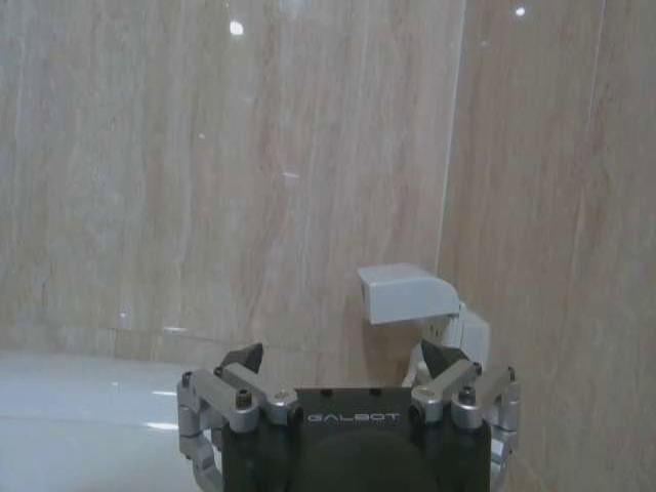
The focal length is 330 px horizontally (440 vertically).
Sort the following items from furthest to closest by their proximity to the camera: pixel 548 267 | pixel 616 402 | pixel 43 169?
pixel 43 169 → pixel 548 267 → pixel 616 402

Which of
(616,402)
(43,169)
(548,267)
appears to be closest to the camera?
(616,402)

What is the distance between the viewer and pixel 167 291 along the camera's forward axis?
1.526 feet

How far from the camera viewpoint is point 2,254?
1.448 feet

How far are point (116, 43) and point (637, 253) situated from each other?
60.7cm

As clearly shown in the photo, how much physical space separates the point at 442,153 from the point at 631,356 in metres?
0.310

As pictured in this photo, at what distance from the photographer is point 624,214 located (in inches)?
10.42

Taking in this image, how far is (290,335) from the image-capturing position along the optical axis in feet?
1.567

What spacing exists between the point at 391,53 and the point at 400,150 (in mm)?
109

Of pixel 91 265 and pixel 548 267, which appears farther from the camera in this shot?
pixel 91 265

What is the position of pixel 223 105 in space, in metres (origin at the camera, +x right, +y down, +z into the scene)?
(-0.152, -0.155, 0.471)

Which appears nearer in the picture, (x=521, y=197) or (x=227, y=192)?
(x=521, y=197)

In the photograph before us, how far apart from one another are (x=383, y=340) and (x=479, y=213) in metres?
0.188

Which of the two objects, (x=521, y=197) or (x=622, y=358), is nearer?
(x=622, y=358)

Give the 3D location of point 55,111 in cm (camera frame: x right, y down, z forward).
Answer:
(-37.2, -14.2, 44.8)

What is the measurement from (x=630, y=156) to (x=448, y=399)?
0.257 metres

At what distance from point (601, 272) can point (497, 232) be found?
13.5 centimetres

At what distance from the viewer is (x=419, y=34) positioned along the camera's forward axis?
0.501 meters

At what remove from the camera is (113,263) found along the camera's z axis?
0.458 metres

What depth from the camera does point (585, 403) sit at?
0.903ft

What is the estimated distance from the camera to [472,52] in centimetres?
49.6

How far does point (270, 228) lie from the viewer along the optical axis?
1.568 ft

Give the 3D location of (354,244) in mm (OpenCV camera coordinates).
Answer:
(34, -7, 488)
